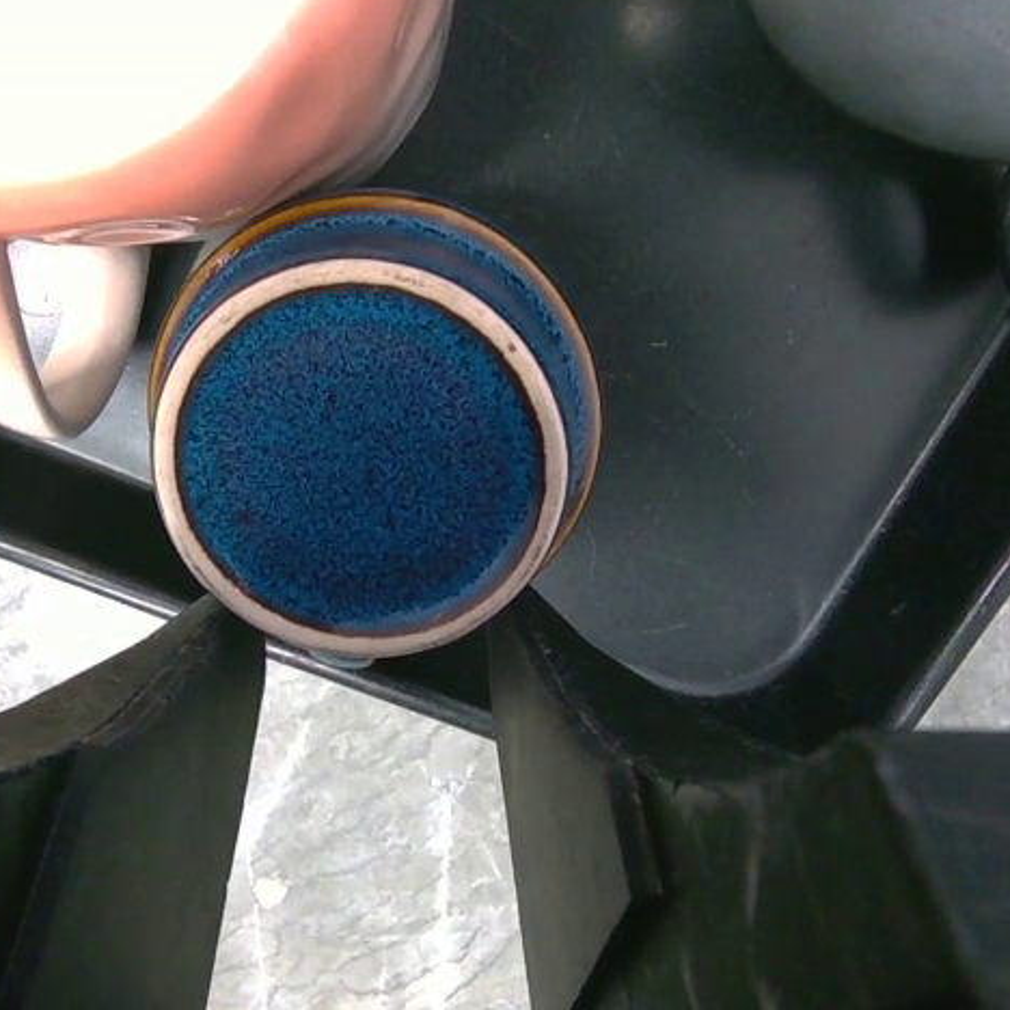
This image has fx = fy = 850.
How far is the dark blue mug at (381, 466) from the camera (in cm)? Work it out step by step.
True size ≈ 5.8 cm
Edges: (338, 198), (411, 652)
Size in pixels = √((411 − 338)² + (652 − 198)²) = 460 px
Distance = focal length × true size / size in pixels = 850 × 5.8 / 460 = 10.7 cm
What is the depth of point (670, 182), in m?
0.164
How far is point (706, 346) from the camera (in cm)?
17.3
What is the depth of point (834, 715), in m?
0.184
